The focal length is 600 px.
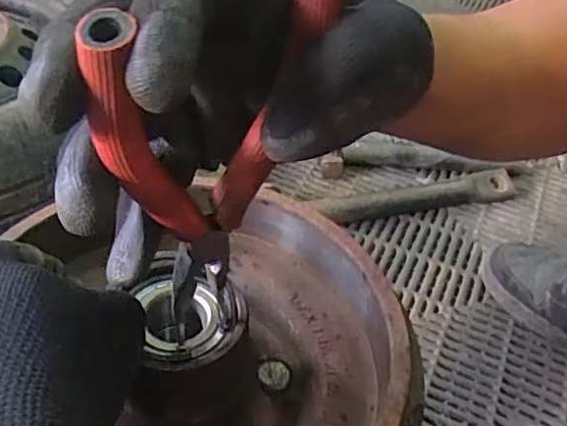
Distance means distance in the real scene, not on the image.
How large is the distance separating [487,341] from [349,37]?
512 millimetres

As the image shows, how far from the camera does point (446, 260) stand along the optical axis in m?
0.709

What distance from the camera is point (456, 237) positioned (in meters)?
0.744

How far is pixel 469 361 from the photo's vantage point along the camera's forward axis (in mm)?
604

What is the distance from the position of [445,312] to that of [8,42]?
0.578 m

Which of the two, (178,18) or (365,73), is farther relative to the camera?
(365,73)

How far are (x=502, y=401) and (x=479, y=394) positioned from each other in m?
0.022

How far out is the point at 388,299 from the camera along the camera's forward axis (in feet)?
0.996

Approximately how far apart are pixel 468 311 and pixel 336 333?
0.360 metres

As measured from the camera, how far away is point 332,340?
0.333 m

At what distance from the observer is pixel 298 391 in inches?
12.77

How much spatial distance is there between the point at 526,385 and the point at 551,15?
379 mm

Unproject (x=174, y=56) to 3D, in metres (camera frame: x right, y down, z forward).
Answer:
(-0.026, -0.038, 0.145)

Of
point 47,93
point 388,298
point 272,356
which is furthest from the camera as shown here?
point 272,356

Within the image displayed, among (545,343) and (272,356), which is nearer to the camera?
(272,356)

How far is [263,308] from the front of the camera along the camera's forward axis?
1.173ft

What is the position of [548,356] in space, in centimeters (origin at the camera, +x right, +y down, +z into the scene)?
(26.6, 14.5, 61.9)

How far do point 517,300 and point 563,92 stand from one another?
0.345 metres

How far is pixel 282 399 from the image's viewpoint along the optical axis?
317 mm

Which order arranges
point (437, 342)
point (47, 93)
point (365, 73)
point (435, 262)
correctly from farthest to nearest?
point (435, 262) → point (437, 342) → point (365, 73) → point (47, 93)

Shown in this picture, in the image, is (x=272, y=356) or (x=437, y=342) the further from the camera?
(x=437, y=342)

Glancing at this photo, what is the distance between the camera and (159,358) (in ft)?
0.845

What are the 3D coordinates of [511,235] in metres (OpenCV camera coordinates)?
(0.282, 0.028, 0.764)
